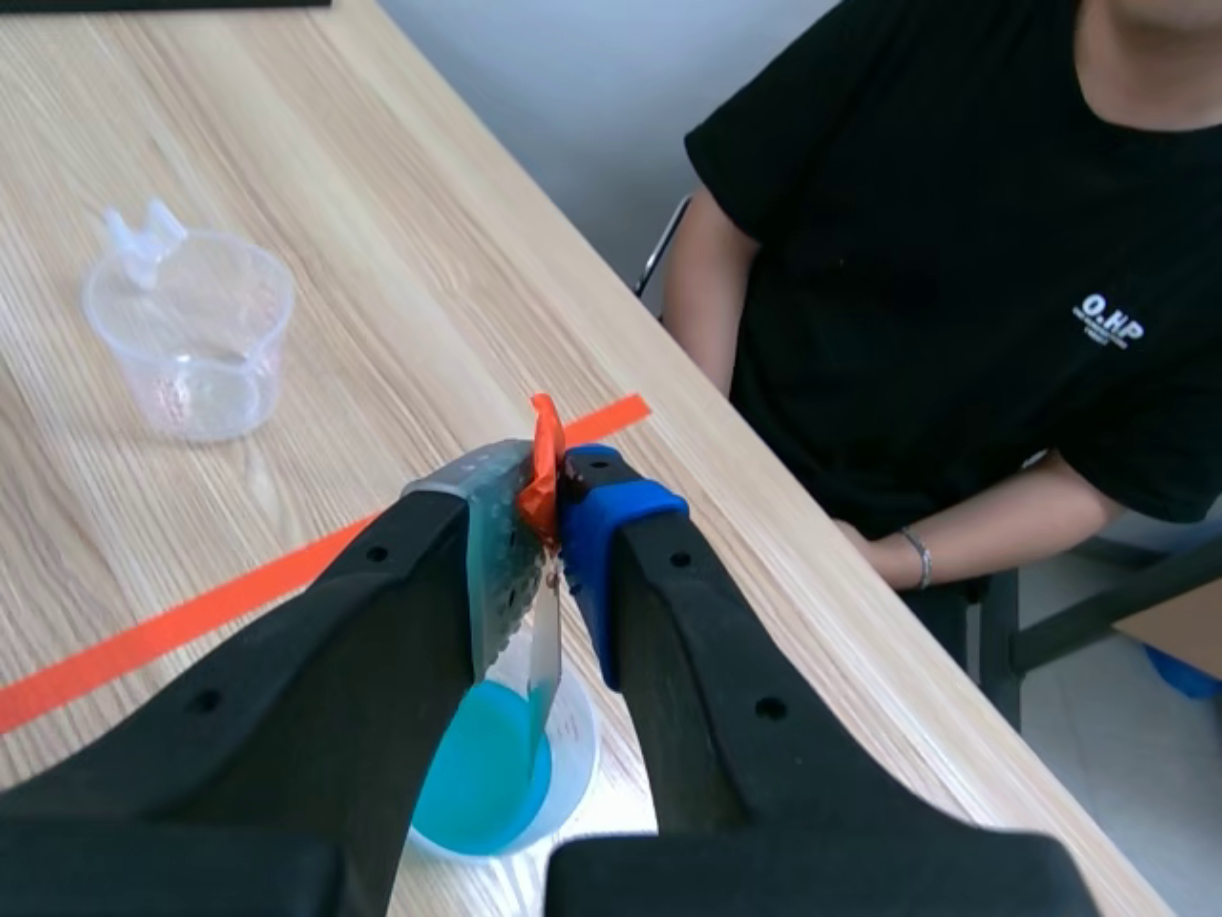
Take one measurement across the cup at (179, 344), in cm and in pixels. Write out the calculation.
Actual size ~ 11.2 cm
Endpoints: (155, 428), (213, 232)
Apparent size = sqrt((213 - 155)**2 + (428 - 232)**2) = 204 px
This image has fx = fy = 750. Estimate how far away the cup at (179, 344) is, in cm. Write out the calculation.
Distance = focal length * actual size / apparent size = 750 * 11.2 / 204 = 41.2 cm
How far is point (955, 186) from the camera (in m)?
0.574
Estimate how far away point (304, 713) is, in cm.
6.8
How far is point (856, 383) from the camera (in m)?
0.668
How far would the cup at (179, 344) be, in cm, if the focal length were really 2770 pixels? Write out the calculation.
Distance = focal length * actual size / apparent size = 2770 * 11.2 / 204 = 152.1 cm
